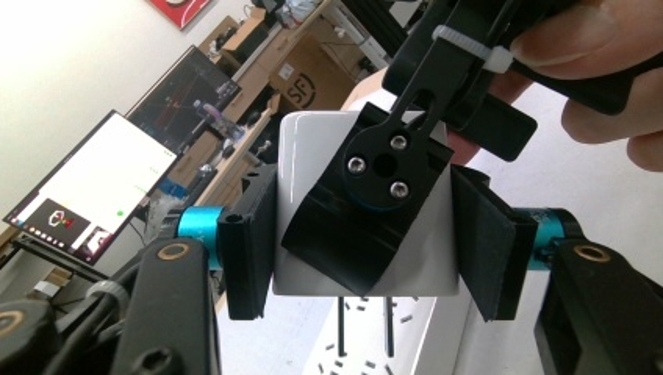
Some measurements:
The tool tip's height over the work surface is 119 millimeters.
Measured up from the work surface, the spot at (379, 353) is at 29 millimeters.
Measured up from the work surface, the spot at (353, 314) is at 29 millimeters.
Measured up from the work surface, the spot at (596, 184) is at 0 millimeters.
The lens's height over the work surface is 174 millimeters.
